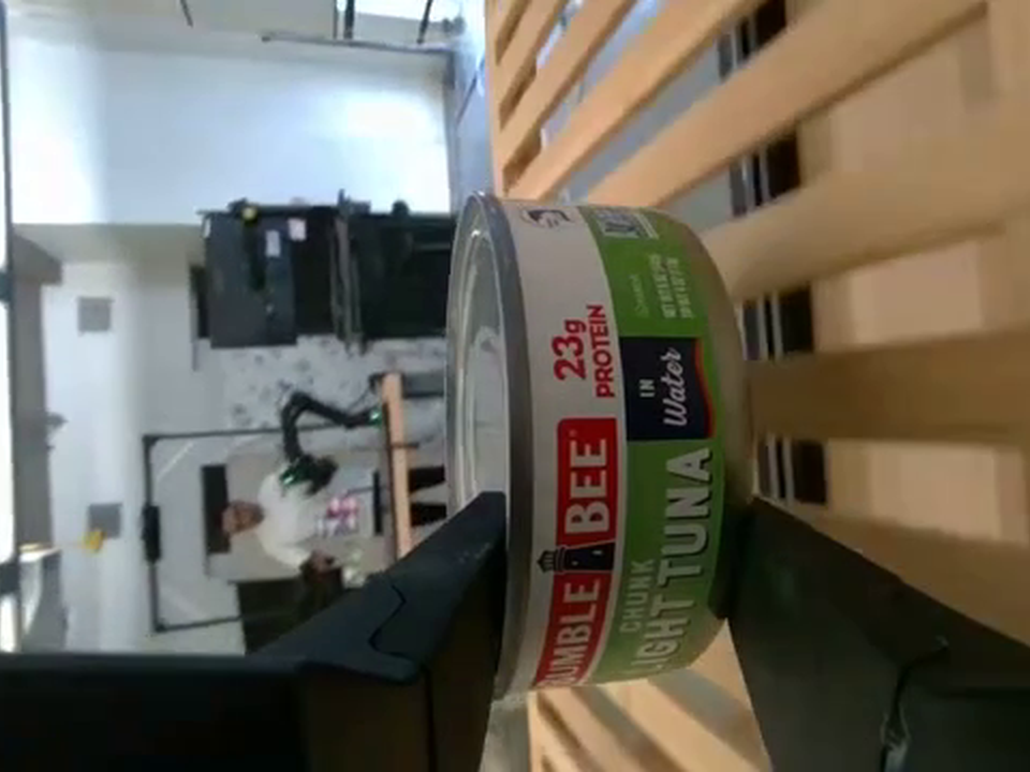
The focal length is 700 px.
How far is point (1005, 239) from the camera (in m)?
0.09
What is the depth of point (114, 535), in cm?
354.9
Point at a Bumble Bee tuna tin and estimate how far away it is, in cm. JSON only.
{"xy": [599, 429], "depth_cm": 8.6}
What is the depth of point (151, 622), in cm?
300.1
